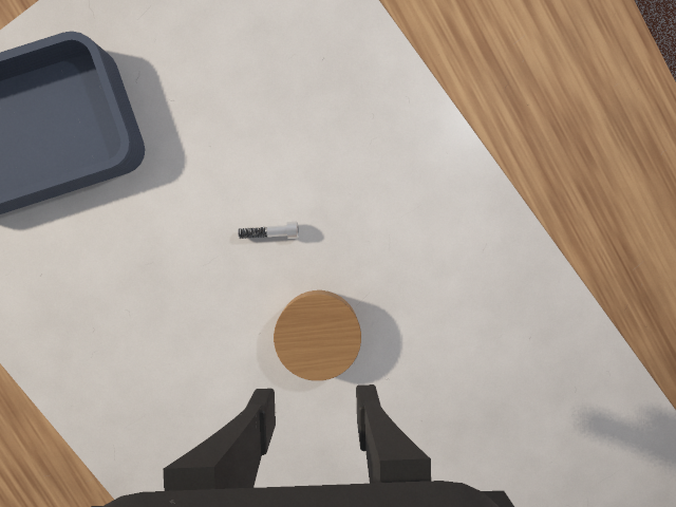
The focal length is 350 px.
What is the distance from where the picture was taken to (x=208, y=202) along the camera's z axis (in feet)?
0.845

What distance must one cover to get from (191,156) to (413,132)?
0.536 feet

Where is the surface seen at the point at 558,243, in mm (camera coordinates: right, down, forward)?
(167, -8, 267)

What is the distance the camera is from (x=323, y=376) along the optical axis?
24.5cm

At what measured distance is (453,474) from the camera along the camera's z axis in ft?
0.889

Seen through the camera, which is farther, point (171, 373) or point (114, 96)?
point (171, 373)

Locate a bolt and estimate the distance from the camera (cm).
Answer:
(270,231), 25.0 cm

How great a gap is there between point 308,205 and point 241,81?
101 mm

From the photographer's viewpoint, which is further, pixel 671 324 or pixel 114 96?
pixel 671 324

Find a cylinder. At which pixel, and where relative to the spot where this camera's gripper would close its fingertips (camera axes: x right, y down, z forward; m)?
[317,336], offset (-0.005, -0.003, 0.104)

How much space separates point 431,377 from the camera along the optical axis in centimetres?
26.7

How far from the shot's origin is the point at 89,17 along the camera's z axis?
25.0 centimetres

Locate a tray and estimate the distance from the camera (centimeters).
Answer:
(62, 120), 24.9 centimeters

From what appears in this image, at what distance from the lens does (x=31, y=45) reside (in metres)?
0.230

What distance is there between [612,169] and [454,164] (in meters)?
0.121

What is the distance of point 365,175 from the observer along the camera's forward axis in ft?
0.852

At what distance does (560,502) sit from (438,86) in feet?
1.092

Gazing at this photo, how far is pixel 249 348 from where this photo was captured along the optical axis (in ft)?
0.862

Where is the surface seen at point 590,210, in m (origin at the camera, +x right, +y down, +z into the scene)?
(0.192, -0.032, 0.266)
